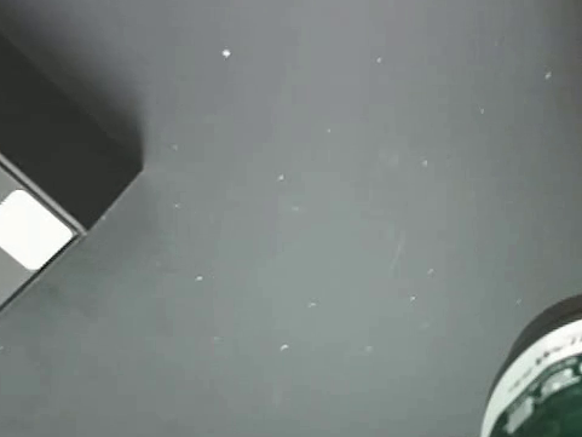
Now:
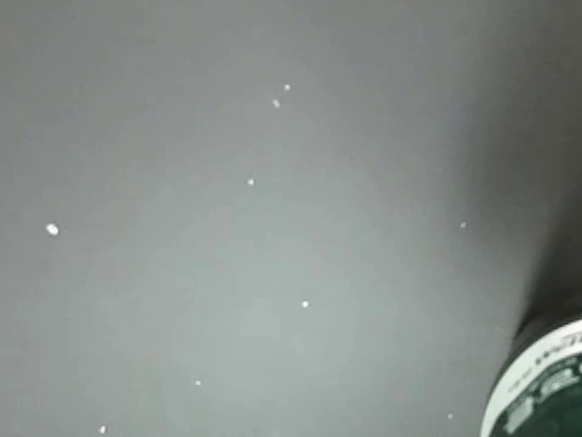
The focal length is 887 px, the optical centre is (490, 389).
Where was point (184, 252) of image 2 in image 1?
[301, 47]
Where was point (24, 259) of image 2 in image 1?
[212, 78]
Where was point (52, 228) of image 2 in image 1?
[224, 53]
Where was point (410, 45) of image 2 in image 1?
out of view
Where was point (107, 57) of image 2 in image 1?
out of view
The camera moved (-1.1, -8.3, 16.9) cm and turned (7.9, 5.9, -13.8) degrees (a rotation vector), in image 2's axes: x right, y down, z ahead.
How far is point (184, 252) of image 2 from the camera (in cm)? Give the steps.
Match in image 1: (301, 47)
Lens distortion: small
Corrected for the turn = (301, 47) rotated by (-7.9, -5.9, 13.8) degrees = (287, 130)
Shift in y = 130 - 252 = -122 px
Pixels from centre = 130 - 389 = -259 px
Depth = (focal length × move down - pixels from centre × move ahead) / shift = (887 × (-8.3) - (-259) × 16.9) / (-122) = (-7362.1 - (-4377.1)) / (-122) = -2985 / (-122) = 24.5 cm
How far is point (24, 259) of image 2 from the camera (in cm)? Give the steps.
Match in image 1: (212, 78)
Lens distortion: small
Corrected for the turn = (212, 78) rotated by (-7.9, -5.9, 13.8) degrees = (192, 134)
Shift in x = 192 - 24 = 168 px
Pixels from centre = 192 - 490 = -298 px
Depth = (focal length × move right - pixels from centre × move ahead) / shift = (887 × (-1.1) - (-298) × 16.9) / 168 = (-975.7 - (-5036.2)) / 168 = 4060.5 / 168 = 24.2 cm
